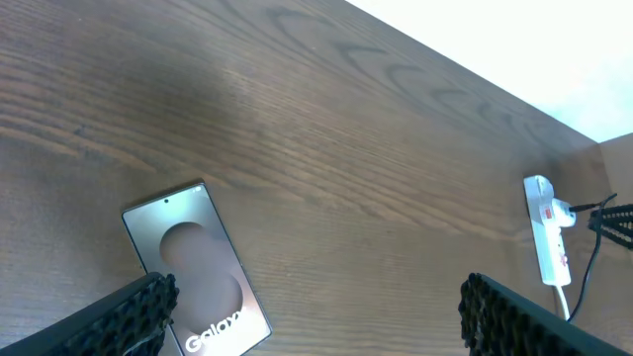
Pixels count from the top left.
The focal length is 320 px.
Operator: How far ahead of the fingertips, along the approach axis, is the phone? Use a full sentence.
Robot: Only counting the approach direction, the phone is forward of the fingertip plane by 5.0 in.
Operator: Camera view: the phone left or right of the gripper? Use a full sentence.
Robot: To grasp the phone, the jaws have to slide left.
